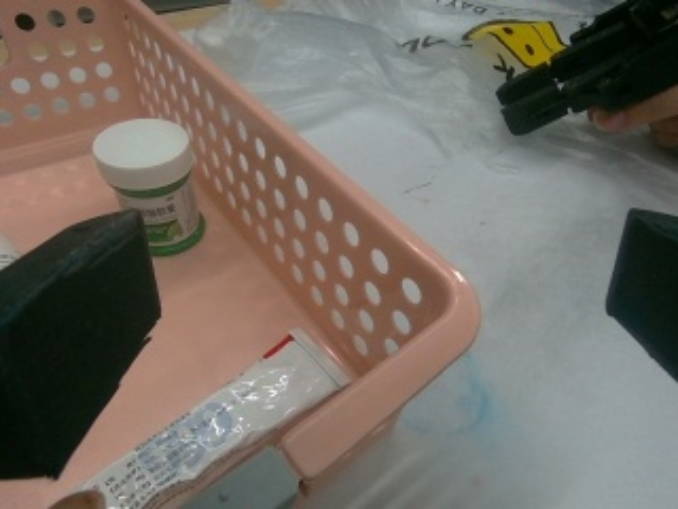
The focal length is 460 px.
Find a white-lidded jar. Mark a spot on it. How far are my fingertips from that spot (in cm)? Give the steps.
Where the fingertips would meet: at (381, 235), depth ≈ 10.8 cm
White-lidded jar: at (143, 153), depth ≈ 19.8 cm
Ahead = object depth − fingertip depth = 19.8 − 10.8 = 9.0 cm
Right of the fingertips ≈ -9.9 cm
Down from the fingertips ≈ -3.9 cm
Distance = √(ahead² + right² + down²) = √(9.0² + (-9.9)² + (-3.9)²) = 13.9 cm
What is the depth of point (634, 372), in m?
0.21
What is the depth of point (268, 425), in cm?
16.6
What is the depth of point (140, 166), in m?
0.19
